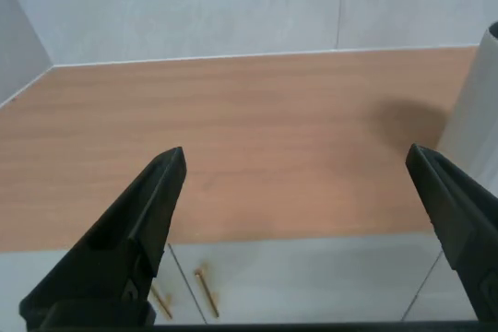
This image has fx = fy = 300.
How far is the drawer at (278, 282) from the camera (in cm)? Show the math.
Physical size ~ 38.8 cm
Edge pixels: (190, 287), (425, 276)
Size in pixels = sqrt((425 - 190)**2 + (287 - 276)**2) = 235 px
Depth = focal length * physical size / size in pixels = 300 * 38.8 / 235 = 49.5 cm
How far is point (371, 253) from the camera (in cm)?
42.5
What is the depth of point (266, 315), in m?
0.577
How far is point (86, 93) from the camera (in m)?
0.679
